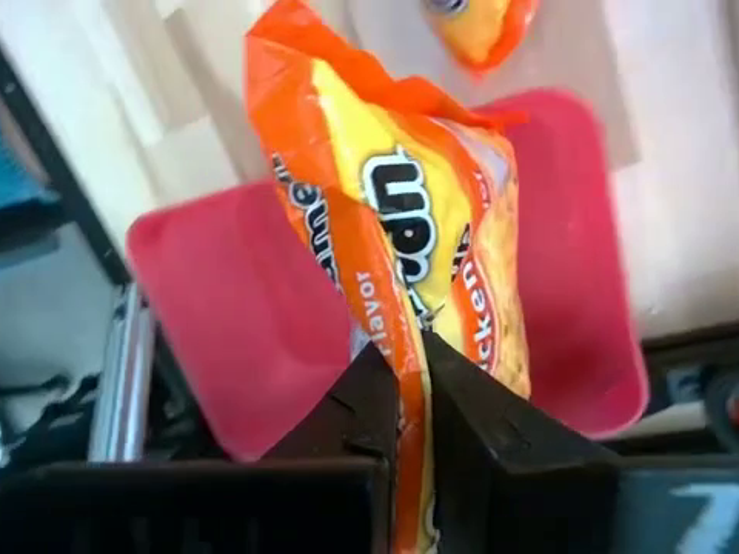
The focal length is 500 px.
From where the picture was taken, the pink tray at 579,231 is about 0.191 m away.
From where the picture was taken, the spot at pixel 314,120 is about 0.086 m away.
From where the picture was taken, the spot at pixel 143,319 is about 0.302 m away.
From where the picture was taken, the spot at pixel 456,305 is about 0.102 m away.
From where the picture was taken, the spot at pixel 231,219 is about 0.211 m away.
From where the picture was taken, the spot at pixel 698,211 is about 0.204 m away.
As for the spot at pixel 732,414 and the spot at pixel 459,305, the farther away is the spot at pixel 732,414.
